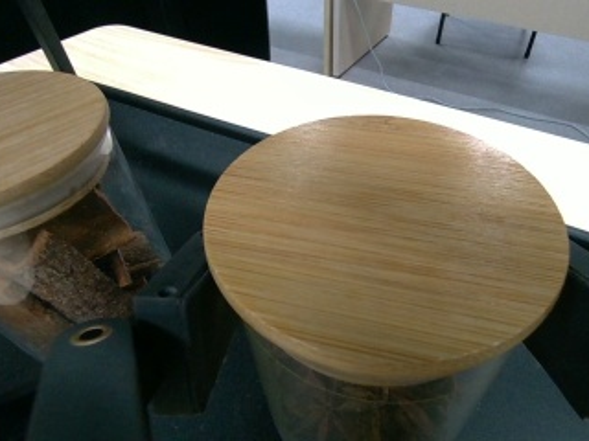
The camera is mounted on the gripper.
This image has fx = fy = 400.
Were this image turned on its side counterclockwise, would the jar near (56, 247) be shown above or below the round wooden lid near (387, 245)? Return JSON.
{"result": "below"}
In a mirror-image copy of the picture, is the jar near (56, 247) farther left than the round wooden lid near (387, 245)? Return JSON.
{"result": "no"}
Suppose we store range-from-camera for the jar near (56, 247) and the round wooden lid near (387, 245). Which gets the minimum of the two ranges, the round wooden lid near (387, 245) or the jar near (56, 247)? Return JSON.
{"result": "the round wooden lid"}
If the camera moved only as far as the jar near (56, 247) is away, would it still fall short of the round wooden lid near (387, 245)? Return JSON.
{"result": "no"}
